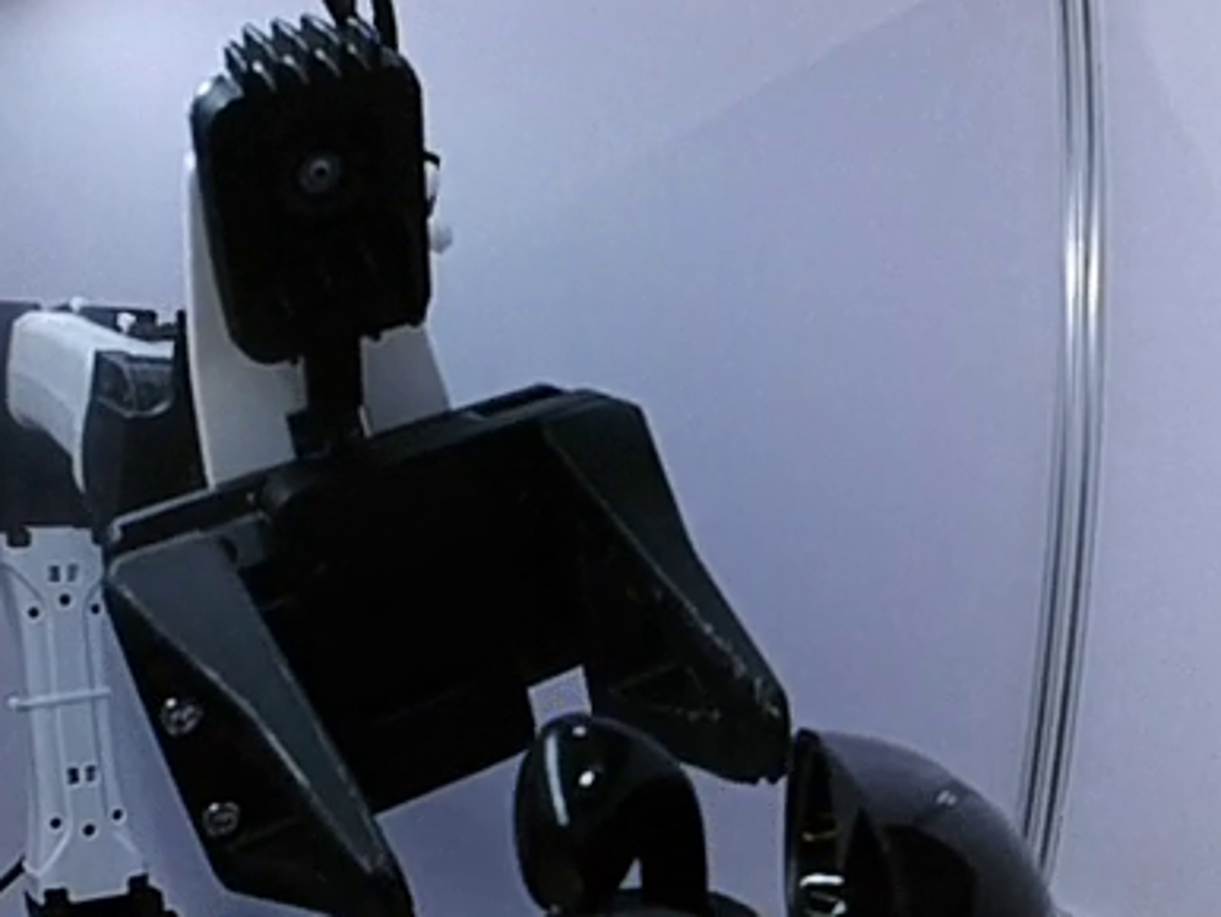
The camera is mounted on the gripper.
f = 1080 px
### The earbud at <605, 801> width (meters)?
0.016 m

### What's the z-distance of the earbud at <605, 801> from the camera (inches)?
3.4 in

